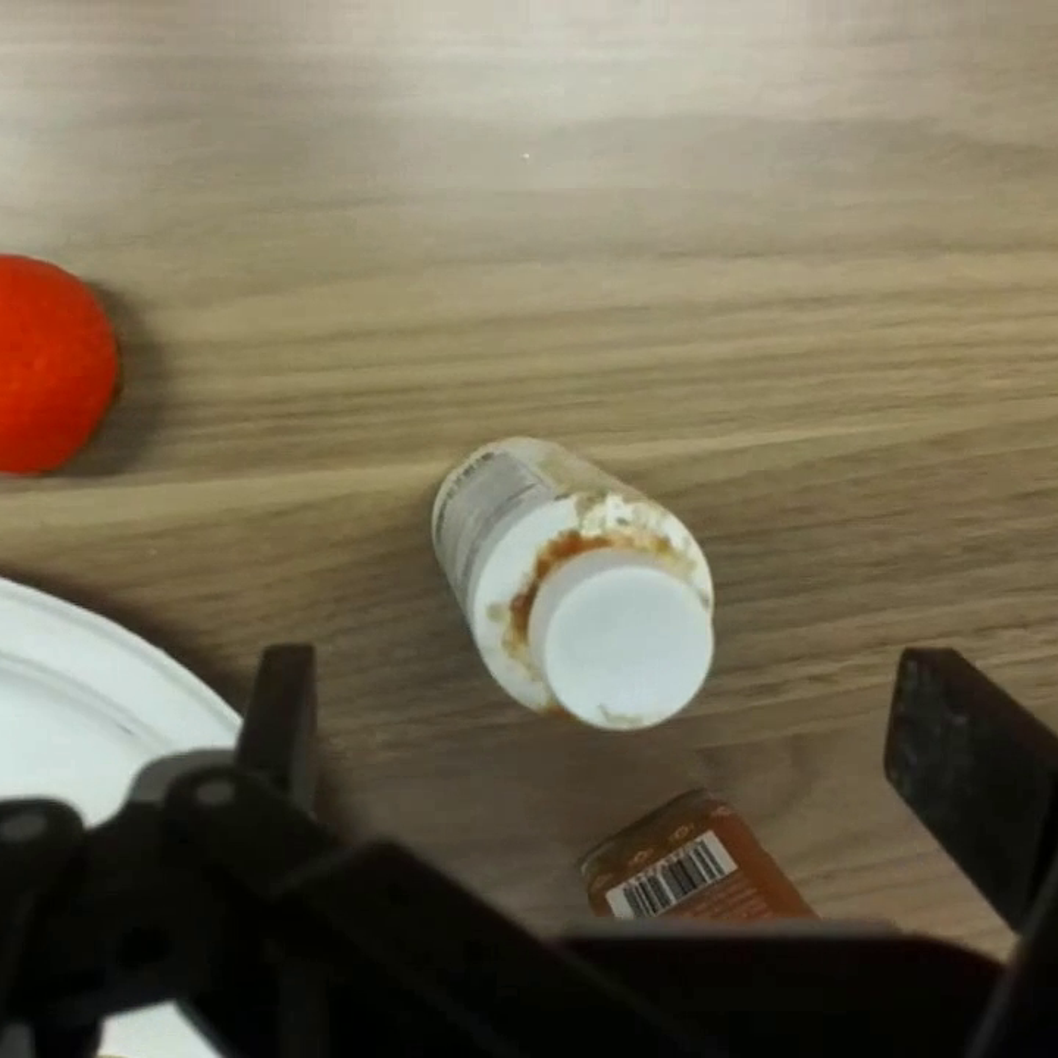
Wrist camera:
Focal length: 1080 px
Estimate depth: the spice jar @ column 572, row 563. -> 0.173 meters
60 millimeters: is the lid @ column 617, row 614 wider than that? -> no
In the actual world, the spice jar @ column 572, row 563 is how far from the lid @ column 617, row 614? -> 0.012 meters
